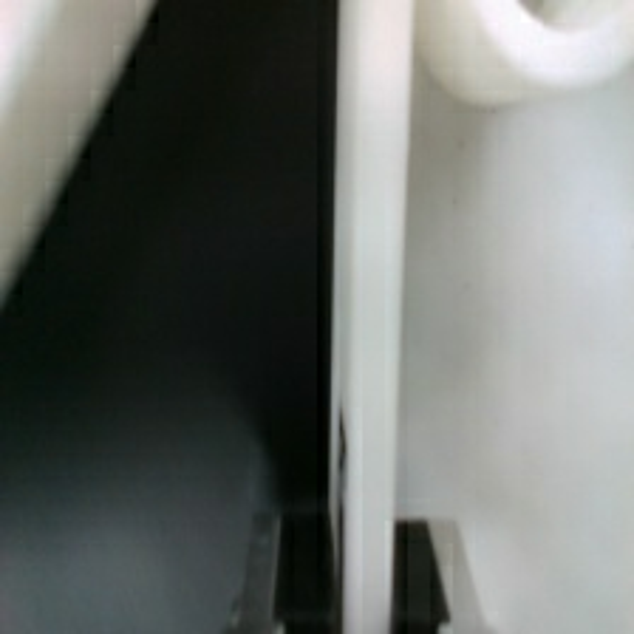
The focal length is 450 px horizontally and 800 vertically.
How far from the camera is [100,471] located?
0.352 feet

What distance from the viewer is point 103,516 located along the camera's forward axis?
10.9cm

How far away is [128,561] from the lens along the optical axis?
0.111m

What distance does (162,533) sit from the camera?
111 millimetres

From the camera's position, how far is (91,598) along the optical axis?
0.111 metres

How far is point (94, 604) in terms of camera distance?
11.2cm
